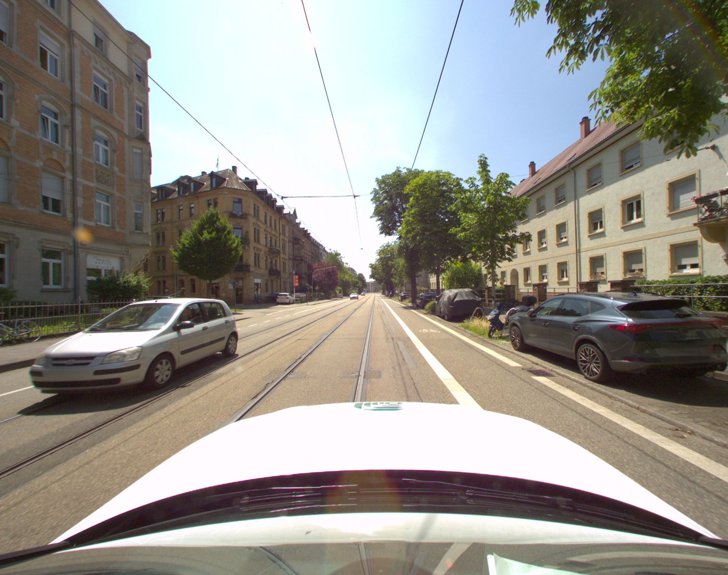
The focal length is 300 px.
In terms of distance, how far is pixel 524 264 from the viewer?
2868cm

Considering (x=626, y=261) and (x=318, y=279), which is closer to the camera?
(x=626, y=261)

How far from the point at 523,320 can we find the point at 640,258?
14.6 m

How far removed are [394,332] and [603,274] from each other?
54.2ft

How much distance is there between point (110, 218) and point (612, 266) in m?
32.3

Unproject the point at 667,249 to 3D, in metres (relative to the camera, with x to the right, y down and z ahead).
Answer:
(15.20, -1.88, 14.39)

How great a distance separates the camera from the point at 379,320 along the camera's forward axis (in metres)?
16.3

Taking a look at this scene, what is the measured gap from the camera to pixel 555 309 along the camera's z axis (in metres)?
6.21

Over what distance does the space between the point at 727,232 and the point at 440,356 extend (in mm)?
14641

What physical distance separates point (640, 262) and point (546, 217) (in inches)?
387

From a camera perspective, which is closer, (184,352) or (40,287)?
(184,352)

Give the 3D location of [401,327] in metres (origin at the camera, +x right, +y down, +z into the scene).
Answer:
(1.63, 1.73, 12.76)

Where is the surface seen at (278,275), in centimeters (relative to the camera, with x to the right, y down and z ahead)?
(-1436, -190, 5054)

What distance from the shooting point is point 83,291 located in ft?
59.5

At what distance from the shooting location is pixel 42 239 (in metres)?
16.1

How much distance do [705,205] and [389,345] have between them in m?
15.0

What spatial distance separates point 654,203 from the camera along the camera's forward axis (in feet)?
49.3

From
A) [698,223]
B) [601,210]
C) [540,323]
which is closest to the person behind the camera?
[540,323]

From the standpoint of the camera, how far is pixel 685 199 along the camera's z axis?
1357 centimetres

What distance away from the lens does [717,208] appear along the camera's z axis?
39.5ft

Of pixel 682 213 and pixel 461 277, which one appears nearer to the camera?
pixel 682 213

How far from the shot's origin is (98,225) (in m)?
19.2

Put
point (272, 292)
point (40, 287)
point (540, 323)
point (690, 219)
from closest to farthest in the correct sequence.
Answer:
point (540, 323), point (690, 219), point (40, 287), point (272, 292)
